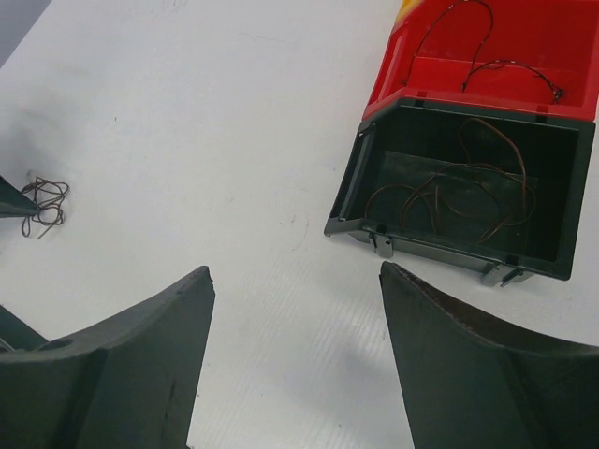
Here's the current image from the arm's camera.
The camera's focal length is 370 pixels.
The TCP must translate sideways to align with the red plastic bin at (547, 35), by 22 centimetres right.
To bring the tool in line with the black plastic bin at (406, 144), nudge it right.
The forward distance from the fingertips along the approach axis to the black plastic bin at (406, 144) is 20 centimetres.
